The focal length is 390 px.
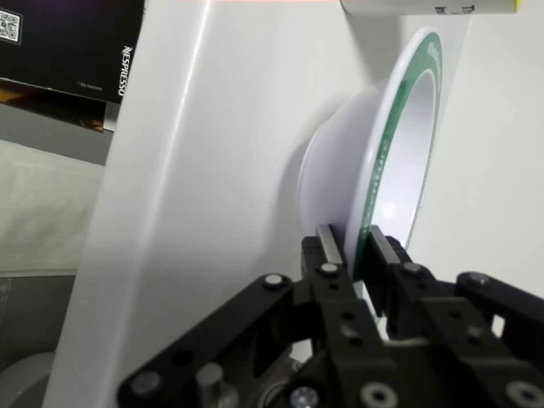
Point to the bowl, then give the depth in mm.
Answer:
(336,164), 174 mm

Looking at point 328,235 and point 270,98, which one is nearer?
point 328,235

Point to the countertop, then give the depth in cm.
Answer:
(221,142), 17.5 cm

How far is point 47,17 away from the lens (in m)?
0.258

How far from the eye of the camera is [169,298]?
0.552ft

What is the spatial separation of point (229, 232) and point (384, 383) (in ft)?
0.428

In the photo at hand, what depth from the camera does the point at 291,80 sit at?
212 mm

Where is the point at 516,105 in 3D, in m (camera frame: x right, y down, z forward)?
(0.382, -0.154, 0.606)

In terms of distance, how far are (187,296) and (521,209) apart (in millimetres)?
586

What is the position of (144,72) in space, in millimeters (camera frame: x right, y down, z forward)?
(-53, -55, 160)

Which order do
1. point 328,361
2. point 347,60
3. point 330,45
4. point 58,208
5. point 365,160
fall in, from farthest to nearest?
point 58,208 → point 347,60 → point 330,45 → point 365,160 → point 328,361

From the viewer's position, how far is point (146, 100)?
158mm

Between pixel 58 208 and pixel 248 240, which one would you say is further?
pixel 58 208

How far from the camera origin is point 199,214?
0.173 m

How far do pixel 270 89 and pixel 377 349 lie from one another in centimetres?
14.7

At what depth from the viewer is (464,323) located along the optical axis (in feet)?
0.305

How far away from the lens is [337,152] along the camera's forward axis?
6.95 inches

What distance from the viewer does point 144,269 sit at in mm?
153
